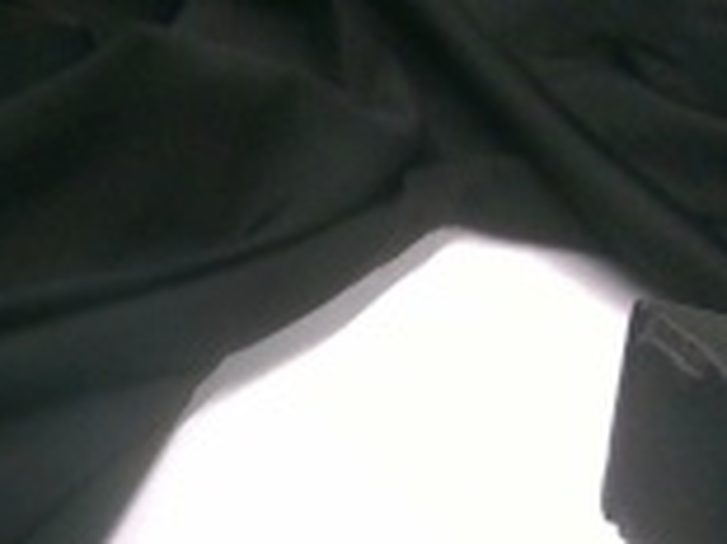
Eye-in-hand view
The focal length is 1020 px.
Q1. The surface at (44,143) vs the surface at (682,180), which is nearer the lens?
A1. the surface at (44,143)

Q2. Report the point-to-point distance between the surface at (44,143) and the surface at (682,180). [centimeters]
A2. 15.3 centimeters

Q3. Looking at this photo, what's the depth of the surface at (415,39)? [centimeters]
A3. 23.3 centimeters

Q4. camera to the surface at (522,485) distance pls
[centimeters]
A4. 19.2 centimeters

